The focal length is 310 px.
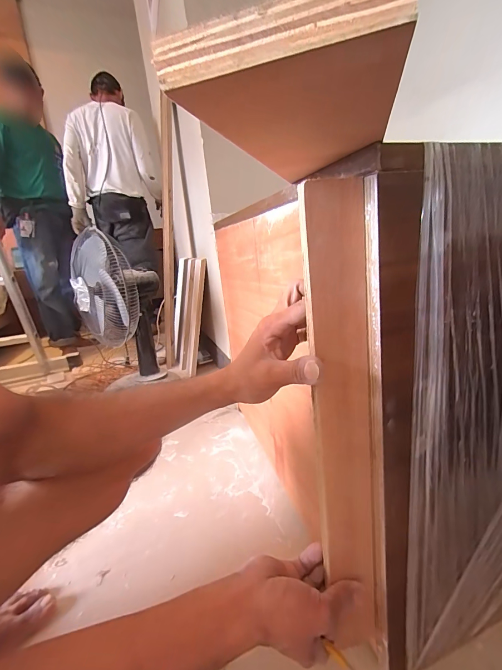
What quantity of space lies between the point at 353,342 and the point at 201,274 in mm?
1133

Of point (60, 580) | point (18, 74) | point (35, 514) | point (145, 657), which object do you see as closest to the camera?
point (145, 657)

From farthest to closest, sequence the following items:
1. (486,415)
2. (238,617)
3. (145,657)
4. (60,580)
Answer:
(60,580)
(486,415)
(238,617)
(145,657)

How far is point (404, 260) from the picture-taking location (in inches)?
10.08

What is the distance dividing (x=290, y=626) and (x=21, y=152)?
7.509ft

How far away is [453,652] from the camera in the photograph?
1.328ft

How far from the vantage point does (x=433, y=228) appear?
0.834ft

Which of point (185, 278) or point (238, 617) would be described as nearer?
point (238, 617)

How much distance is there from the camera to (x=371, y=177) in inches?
9.33

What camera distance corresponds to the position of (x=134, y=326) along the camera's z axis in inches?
43.22

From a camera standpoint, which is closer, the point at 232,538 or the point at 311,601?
the point at 311,601

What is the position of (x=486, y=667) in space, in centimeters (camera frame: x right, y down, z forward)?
(28.1, 39.4, 39.1)

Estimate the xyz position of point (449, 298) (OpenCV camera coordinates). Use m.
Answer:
(0.180, -0.034, 0.276)

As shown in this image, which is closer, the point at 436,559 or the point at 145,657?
the point at 145,657

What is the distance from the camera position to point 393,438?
0.30 m

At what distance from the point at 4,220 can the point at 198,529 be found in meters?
1.80

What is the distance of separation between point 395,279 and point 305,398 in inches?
10.21

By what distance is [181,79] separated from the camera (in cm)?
12.2

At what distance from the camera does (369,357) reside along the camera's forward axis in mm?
283

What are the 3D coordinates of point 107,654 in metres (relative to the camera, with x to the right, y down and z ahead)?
(-0.110, 0.244, 0.264)

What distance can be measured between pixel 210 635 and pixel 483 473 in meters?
0.32

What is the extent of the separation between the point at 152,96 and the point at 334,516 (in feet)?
7.48

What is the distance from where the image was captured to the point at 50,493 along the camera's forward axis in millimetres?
375
